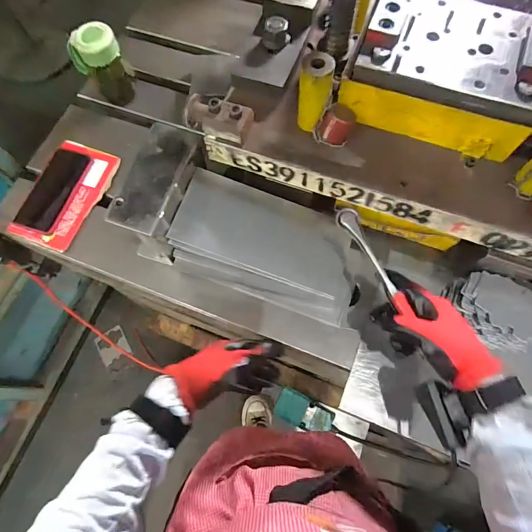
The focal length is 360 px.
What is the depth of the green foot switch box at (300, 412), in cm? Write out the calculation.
Edge pixels: (276, 400), (332, 427)
True size ≈ 20.8 cm
Size in the image = √((332 - 276)² + (427 - 400)²) = 62 px
Distance from the camera = focal length · true size / size in the image = 360 · 20.8 / 62 = 120.8 cm
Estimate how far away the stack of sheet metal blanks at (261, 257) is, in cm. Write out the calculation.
Edge pixels: (174, 216), (354, 283)
True size ≈ 29.2 cm
Size in the image = √((354 - 174)² + (283 - 216)²) = 192 px
Distance from the camera = focal length · true size / size in the image = 360 · 29.2 / 192 = 54.8 cm
